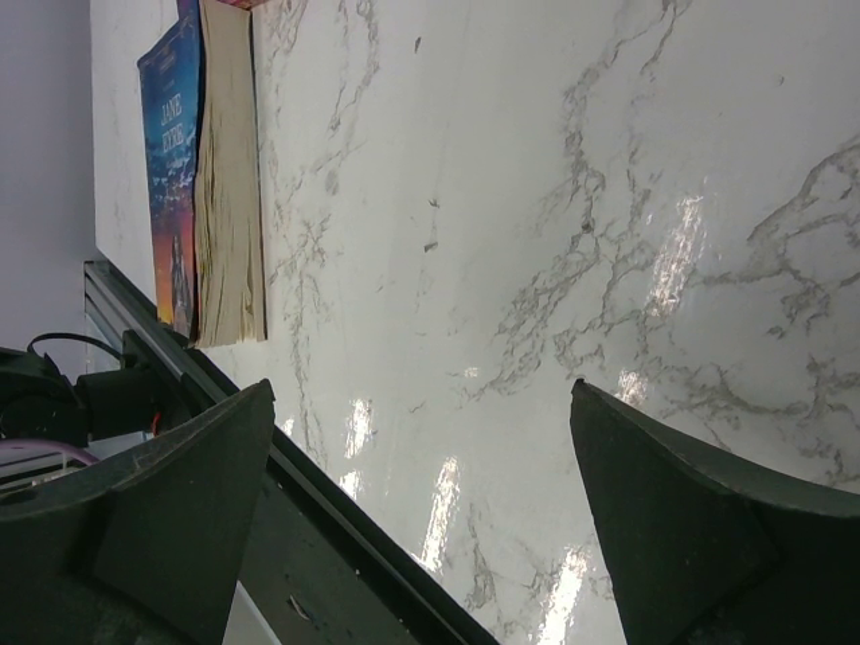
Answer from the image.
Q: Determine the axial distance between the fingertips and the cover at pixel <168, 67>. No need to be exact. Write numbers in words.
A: twenty-nine centimetres
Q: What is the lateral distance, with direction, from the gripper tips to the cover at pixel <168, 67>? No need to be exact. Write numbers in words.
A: seventeen centimetres to the left
